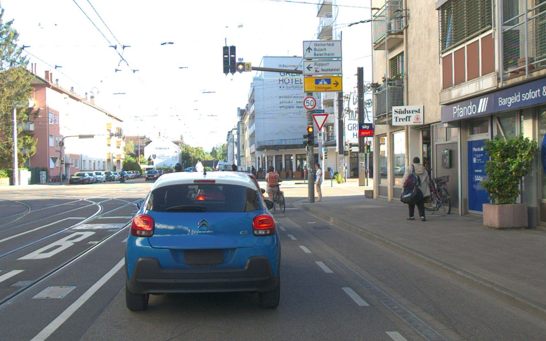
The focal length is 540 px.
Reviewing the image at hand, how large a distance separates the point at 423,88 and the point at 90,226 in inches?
440

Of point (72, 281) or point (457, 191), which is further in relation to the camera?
point (457, 191)

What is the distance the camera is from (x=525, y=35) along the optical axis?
35.8ft

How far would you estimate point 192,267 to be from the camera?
5.47 m

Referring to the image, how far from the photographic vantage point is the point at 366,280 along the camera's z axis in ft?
25.6

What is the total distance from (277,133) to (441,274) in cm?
6659

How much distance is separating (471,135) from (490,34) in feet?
10.7

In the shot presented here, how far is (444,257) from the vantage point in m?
8.56

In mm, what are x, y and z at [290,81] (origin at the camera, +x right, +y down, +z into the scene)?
(2452, -11767, 74425)

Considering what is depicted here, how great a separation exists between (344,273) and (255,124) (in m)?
66.4

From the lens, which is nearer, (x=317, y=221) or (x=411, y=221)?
(x=411, y=221)

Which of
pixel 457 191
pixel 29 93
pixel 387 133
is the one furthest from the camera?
pixel 29 93

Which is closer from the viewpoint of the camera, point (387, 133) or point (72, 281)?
point (72, 281)

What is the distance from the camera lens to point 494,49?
475 inches

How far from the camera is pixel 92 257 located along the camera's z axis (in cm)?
945

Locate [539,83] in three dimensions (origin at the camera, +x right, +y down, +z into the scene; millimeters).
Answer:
(5177, -1614, 10579)

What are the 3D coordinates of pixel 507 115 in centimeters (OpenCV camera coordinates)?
(568, -127, 1316)

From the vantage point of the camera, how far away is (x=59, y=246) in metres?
10.8

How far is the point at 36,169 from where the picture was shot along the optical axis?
64030mm

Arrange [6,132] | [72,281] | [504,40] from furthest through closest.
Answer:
[6,132]
[504,40]
[72,281]

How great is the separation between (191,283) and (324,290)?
226 cm

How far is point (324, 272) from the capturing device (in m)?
8.18

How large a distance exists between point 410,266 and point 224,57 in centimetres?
1603
